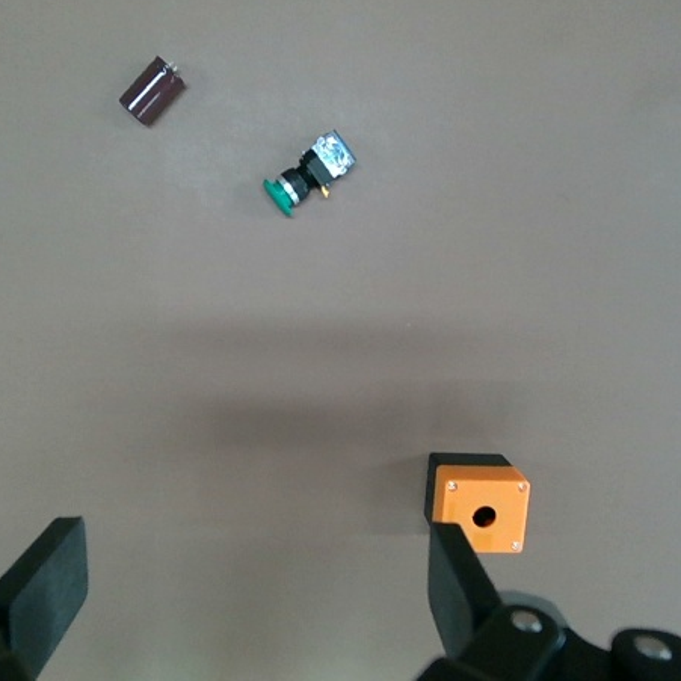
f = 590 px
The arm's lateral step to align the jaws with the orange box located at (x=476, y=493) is 17.2 centimeters right.
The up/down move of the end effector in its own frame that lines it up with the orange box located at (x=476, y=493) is 13.7 centimeters down.
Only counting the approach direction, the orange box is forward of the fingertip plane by 34.7 centimeters.
